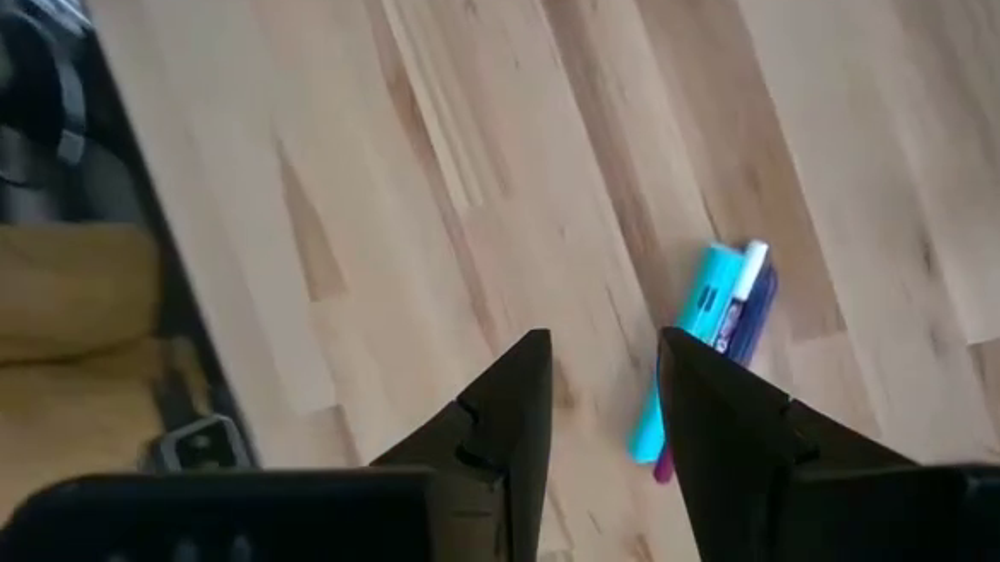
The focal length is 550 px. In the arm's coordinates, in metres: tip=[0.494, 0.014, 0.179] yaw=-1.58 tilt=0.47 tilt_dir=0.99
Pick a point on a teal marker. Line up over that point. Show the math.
Teal marker: pixel (723, 262)
Spot straight below the gripper: (719, 259)
Gap right in the image ~ 0.002 m
Gap up in the image ~ -0.002 m
Image right, in the arm's axes = (cos(yaw), sin(yaw)) = (cos(-1.58), sin(-1.58)) = (-0.009, -1.000)
Image up, in the arm's axes = (-sin(yaw), cos(yaw)) = (1.000, -0.009)
Move = gap right * image right + gap up * image up = 0.002 * (-0.009, -1.000) + (-0.002) * (1.000, -0.009) = (-0.002, -0.002) m
Target = tip + move = (0.494, 0.014) + (-0.002, -0.002) = (0.492, 0.012) m
Distance to move = sqrt((-0.002)**2 + (-0.002)**2) = 0.003 m
Lined up to begin with (within 0.02 m)? 0.003 < 0.02, so yes
